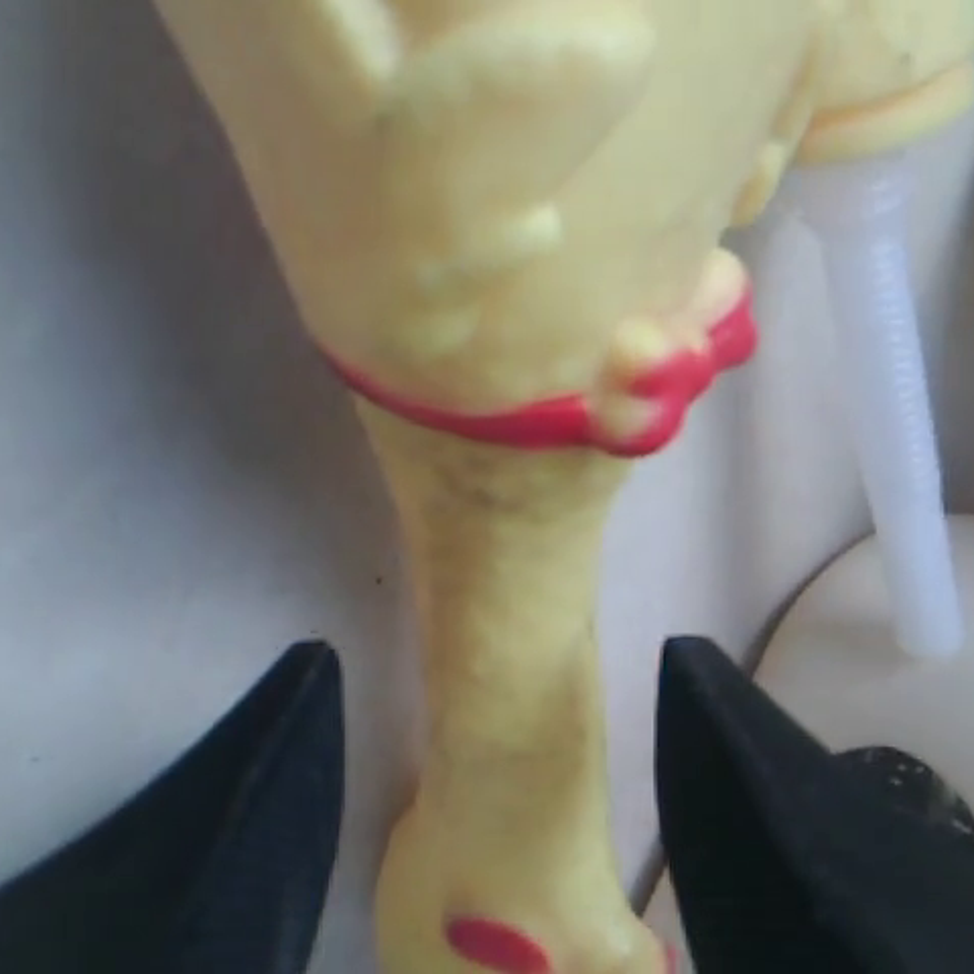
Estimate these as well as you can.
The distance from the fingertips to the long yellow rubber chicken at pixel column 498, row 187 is 6.6 centimetres.
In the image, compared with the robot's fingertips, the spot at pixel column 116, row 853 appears lower.
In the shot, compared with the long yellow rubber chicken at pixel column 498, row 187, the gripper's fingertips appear lower.
